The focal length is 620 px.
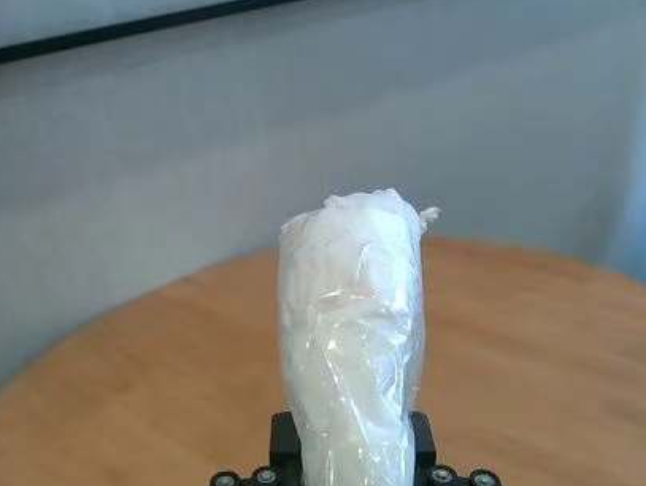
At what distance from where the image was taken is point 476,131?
83.8cm

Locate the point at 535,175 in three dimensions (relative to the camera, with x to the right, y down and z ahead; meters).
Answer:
(0.324, -0.103, 0.955)

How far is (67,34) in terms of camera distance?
0.481 metres

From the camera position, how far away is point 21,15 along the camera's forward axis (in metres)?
0.458

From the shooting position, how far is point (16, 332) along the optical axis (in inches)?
21.54

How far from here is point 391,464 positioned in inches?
5.65

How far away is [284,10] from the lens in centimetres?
60.3

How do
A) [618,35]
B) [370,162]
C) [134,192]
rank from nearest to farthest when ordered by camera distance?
[134,192]
[370,162]
[618,35]

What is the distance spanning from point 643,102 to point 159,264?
890mm

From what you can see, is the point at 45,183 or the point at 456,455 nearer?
the point at 456,455

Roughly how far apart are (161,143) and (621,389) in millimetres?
427

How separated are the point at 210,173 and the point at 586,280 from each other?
36.1 centimetres

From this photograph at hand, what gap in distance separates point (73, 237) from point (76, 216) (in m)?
0.019

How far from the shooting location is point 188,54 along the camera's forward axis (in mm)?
560

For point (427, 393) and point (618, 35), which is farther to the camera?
point (618, 35)

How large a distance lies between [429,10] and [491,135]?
21.7cm

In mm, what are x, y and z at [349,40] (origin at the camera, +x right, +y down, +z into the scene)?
(28, -214, 661)

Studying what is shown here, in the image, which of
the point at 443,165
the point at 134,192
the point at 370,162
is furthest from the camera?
the point at 443,165

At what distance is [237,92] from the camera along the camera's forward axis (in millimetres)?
603

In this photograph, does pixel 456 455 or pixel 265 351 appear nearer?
pixel 456 455

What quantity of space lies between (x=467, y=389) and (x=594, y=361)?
97mm

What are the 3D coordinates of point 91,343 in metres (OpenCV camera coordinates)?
(-0.205, 0.089, 0.544)

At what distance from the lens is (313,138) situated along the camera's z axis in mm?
676
